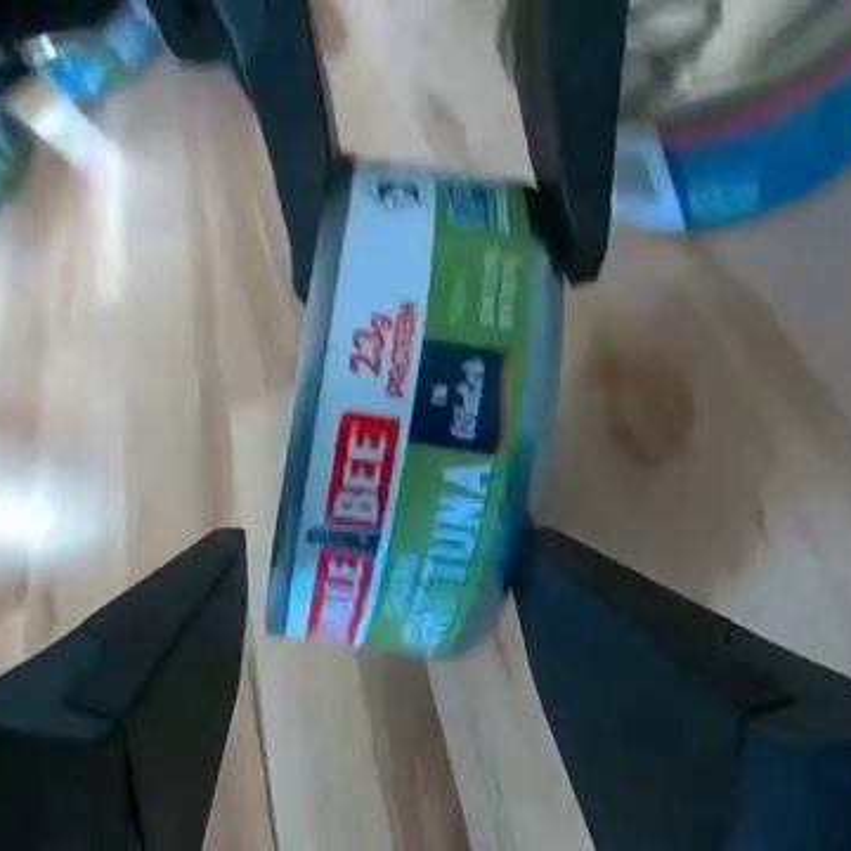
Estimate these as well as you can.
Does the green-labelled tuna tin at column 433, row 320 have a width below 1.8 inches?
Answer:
yep
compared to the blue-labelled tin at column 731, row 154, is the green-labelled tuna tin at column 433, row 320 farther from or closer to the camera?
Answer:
closer
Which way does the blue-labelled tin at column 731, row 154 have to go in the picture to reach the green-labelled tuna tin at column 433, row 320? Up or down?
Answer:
down
